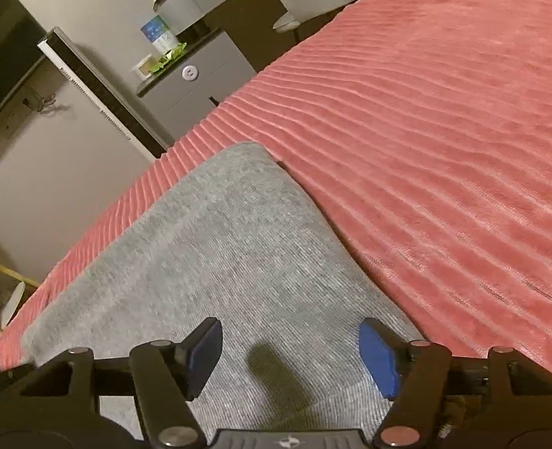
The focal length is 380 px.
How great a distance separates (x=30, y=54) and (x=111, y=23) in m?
0.44

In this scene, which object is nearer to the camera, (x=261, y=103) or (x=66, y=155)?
(x=261, y=103)

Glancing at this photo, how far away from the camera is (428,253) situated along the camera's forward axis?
18.3 cm

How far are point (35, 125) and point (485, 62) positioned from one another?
202.9cm

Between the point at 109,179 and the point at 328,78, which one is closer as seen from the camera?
the point at 328,78

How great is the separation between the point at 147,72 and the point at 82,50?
1.236 feet

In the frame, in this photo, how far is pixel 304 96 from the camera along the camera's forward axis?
1.357 feet

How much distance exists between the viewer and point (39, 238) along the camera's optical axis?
6.125ft

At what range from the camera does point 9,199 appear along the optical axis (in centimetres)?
172.8

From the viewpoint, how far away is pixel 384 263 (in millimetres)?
195

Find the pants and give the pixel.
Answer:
[209, 249]

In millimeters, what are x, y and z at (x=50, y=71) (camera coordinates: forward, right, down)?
(1569, -1147, -787)

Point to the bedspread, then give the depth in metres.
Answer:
[512, 148], 0.190 metres

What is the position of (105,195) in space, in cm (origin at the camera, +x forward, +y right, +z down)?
(191.9, -92.9, -16.1)

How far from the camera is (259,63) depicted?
1509mm

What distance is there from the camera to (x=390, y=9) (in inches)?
18.16

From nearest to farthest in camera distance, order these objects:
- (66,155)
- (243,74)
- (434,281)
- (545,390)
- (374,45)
(545,390), (434,281), (374,45), (243,74), (66,155)

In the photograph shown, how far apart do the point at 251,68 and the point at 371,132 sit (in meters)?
1.30

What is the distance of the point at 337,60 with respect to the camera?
1.429 ft
